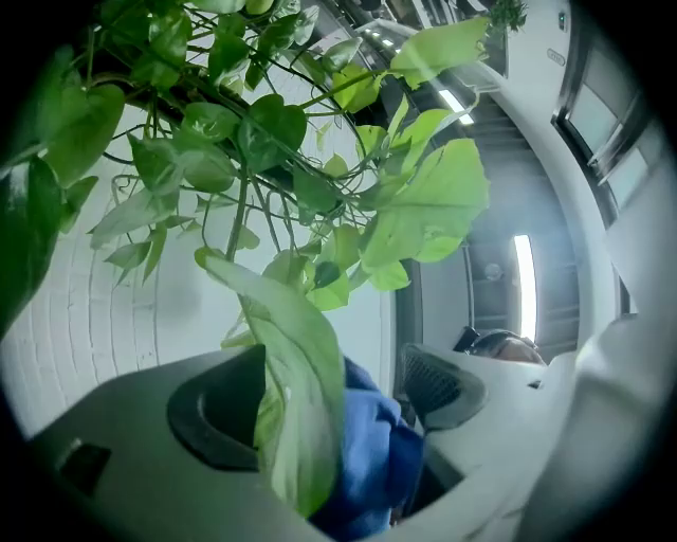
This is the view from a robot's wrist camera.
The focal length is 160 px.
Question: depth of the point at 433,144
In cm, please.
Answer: 194.5

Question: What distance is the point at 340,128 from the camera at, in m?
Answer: 1.354

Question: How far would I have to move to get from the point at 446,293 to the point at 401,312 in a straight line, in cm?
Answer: 70.0

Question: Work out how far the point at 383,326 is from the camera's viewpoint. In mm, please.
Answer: 1668

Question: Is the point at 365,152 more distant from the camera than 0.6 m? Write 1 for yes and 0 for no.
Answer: 0

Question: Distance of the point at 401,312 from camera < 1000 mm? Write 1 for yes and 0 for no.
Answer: 0

